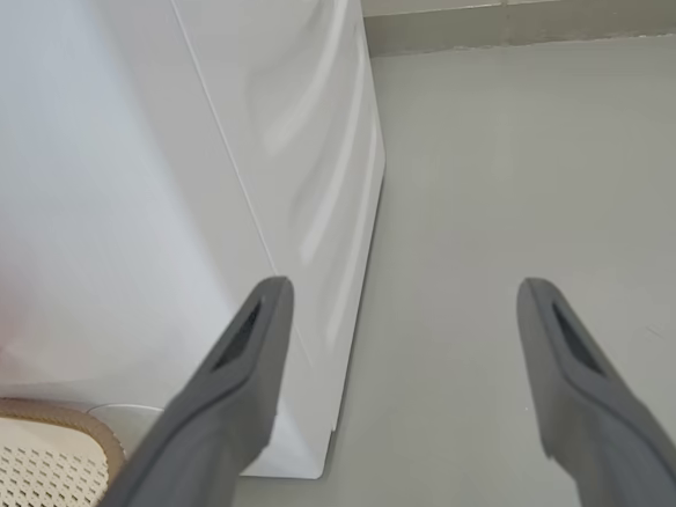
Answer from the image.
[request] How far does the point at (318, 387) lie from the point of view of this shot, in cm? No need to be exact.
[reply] Its depth is about 43 cm.
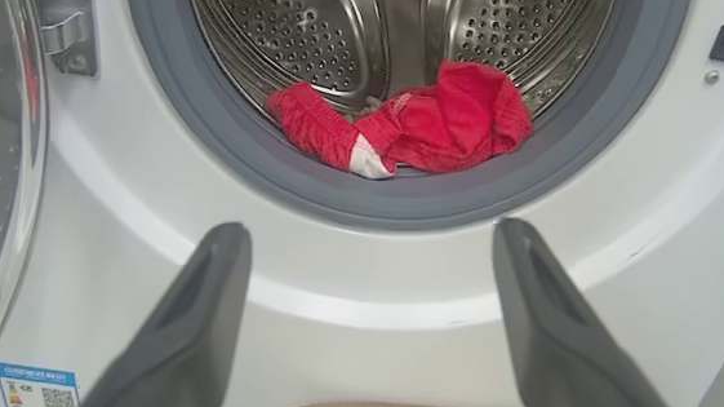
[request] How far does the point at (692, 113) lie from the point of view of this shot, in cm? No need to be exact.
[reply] Its depth is about 39 cm.
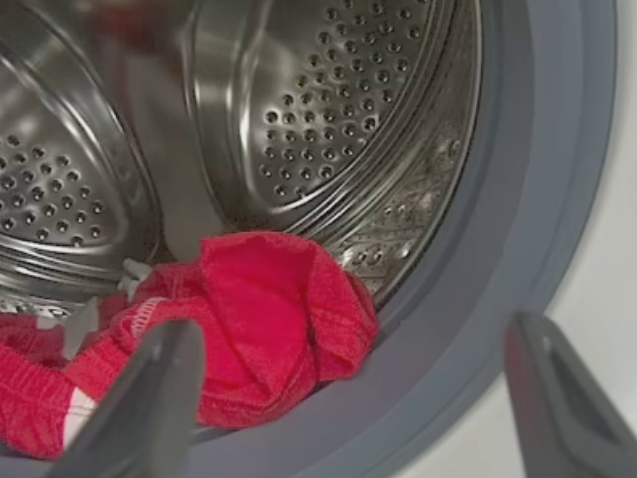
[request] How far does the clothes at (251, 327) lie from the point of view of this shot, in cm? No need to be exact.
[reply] Its depth is about 33 cm.
